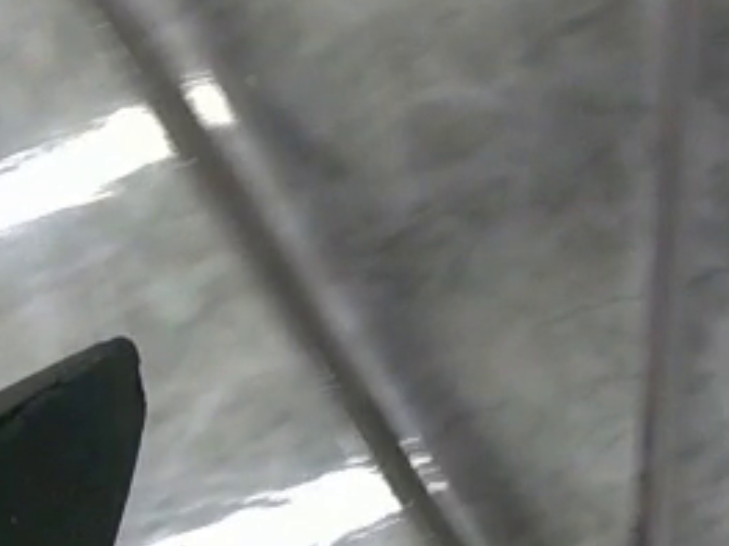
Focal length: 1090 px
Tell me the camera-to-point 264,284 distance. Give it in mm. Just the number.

188

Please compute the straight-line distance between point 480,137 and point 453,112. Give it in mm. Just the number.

6

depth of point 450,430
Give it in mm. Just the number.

191

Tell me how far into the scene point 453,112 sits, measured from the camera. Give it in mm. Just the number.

176

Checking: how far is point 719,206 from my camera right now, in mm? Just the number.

173

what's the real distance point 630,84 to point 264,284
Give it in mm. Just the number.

70

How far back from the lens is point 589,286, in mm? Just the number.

180

